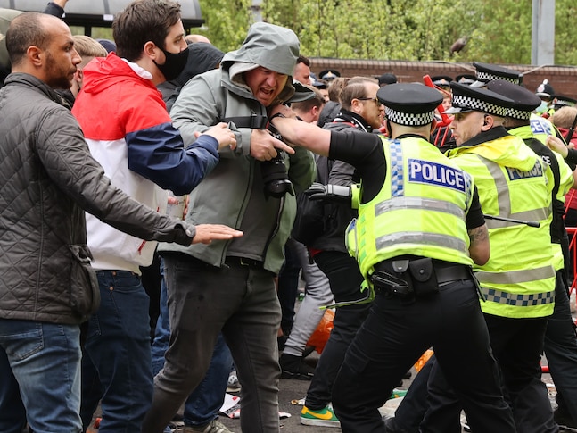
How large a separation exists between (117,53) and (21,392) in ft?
5.26

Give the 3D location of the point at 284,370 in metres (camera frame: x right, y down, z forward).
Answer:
(-0.03, 1.12, 7.00)

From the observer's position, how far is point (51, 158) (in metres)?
3.53

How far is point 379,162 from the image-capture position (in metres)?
4.16

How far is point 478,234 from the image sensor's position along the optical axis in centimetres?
449

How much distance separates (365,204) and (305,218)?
170 cm

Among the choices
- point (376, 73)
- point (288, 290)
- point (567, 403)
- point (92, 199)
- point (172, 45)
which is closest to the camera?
point (92, 199)

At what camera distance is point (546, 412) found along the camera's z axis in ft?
16.9

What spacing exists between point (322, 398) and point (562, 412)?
1.57 metres

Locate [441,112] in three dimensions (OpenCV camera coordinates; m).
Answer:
(1.27, -0.86, 7.95)

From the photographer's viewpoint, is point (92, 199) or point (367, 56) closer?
point (92, 199)

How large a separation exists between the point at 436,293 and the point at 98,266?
1.45 m

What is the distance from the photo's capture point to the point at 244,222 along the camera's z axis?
4393 millimetres

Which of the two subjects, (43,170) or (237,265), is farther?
(237,265)

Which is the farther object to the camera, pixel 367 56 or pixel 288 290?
pixel 367 56

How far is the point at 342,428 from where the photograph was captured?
14.3 ft

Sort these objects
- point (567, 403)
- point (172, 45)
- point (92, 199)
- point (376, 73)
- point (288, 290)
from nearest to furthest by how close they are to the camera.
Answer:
1. point (92, 199)
2. point (172, 45)
3. point (567, 403)
4. point (288, 290)
5. point (376, 73)

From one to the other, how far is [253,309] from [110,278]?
713 mm

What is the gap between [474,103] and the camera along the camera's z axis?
5.09 metres

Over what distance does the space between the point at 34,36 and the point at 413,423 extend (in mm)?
3014

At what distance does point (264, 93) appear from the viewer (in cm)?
440

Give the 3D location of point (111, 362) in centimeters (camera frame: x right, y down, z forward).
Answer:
(-76, 63, 415)

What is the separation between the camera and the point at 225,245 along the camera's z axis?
430cm
